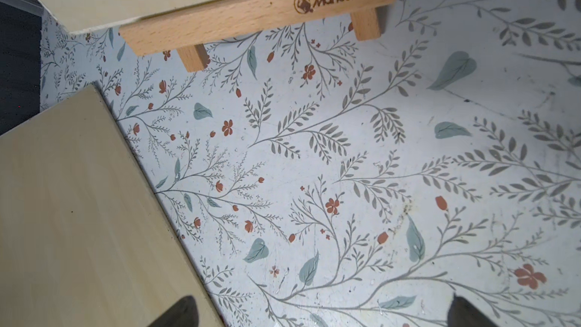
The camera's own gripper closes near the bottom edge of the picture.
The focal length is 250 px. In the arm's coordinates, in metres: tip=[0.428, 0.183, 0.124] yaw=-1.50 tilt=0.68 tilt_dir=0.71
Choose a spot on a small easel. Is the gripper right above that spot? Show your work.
Small easel: pixel (256, 13)
Going straight down, the gripper lands at: (389, 248)
Gap right in the image ≈ -0.069 m
Gap up in the image ≈ 0.148 m
Image right, in the arm's axes = (cos(yaw), sin(yaw)) = (cos(-1.50), sin(-1.50)) = (0.071, -0.997)
Image up, in the arm's axes = (-sin(yaw), cos(yaw)) = (0.997, 0.071)
Move = gap right * image right + gap up * image up = -0.069 * (0.071, -0.997) + 0.148 * (0.997, 0.071) = (0.143, 0.079) m
New position = tip + move = (0.428, 0.183) + (0.143, 0.079) = (0.571, 0.262) m
Length of the move = sqrt(0.143^2 + 0.079^2) = 0.163 m
Lined up (within 0.02 m)? 0.163 >= 0.02, so no
